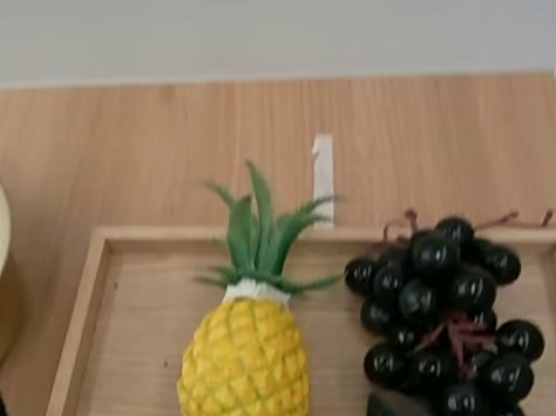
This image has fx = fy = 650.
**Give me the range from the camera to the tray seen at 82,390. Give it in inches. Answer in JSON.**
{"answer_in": 12.7}

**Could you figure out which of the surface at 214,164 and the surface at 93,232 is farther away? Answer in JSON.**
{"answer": "surface at 214,164"}

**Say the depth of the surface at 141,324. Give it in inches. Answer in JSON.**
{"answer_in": 13.5}

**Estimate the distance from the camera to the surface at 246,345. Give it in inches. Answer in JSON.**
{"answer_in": 10.6}

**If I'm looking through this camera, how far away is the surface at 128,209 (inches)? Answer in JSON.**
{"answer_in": 15.9}

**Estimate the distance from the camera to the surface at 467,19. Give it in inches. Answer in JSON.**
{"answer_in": 16.6}

